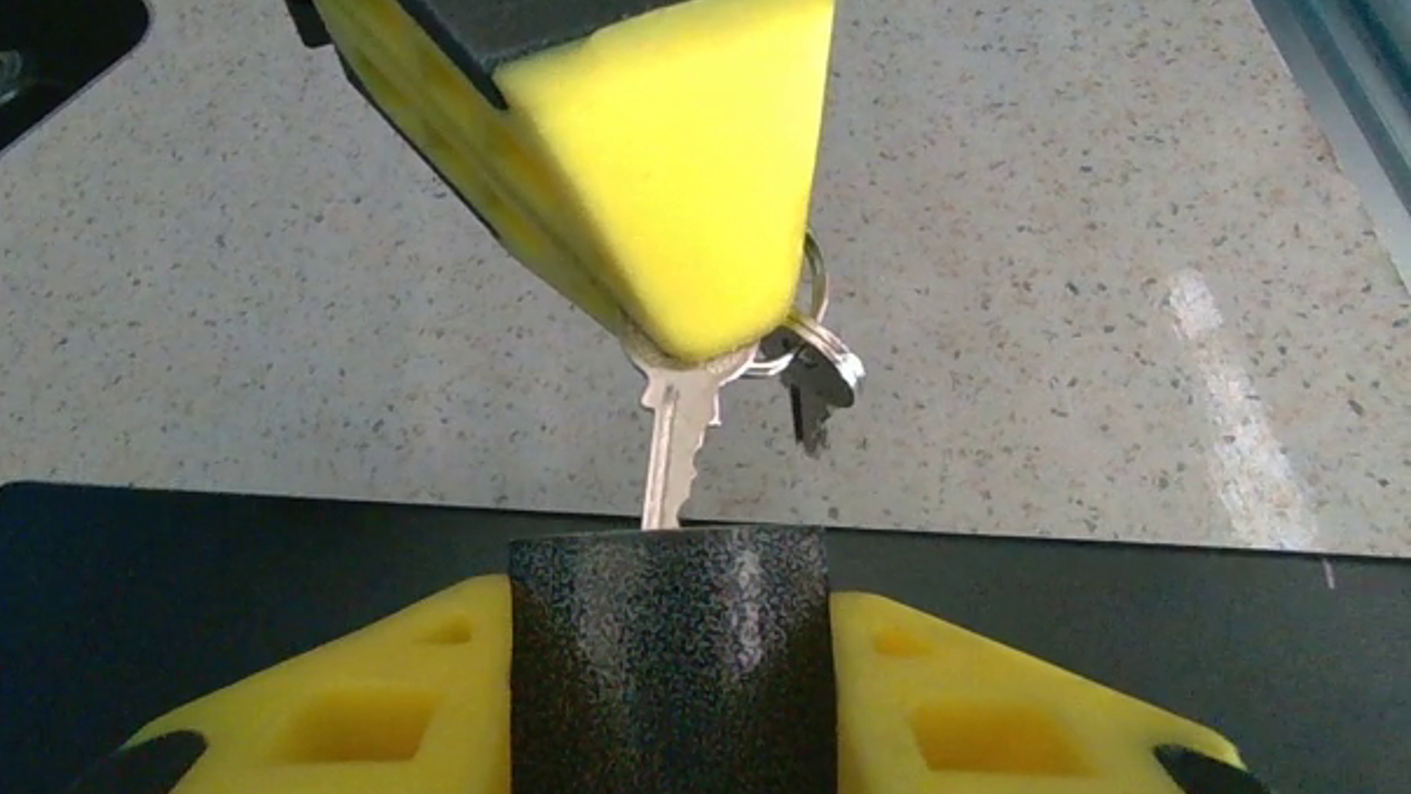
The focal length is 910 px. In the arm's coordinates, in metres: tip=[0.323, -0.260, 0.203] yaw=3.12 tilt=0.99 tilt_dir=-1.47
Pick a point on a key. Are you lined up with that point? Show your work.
Key: pixel (668, 441)
Where the gripper would land if lowered vertically: (674, 647)
Gap right in the image: about 0.000 m
Gap up in the image: about 0.021 m
Image right, in the arm's axes = (cos(yaw), sin(yaw)) = (cos(3.12), sin(3.12)) = (-1.000, 0.022)
Image up, in the arm's axes = (-sin(yaw), cos(yaw)) = (-0.022, -1.000)
Move = gap right * image right + gap up * image up = 0.000 * (-1.000, 0.022) + 0.021 * (-0.022, -1.000) = (0.000, -0.021) m
Goal = tip + move = (0.323, -0.260) + (0.000, -0.021) = (0.323, -0.281) m
Distance to move = sqrt(0.000^2 + (-0.021)^2) = 0.021 m
Lined up (within 0.02 m)? 0.021 >= 0.02, so no
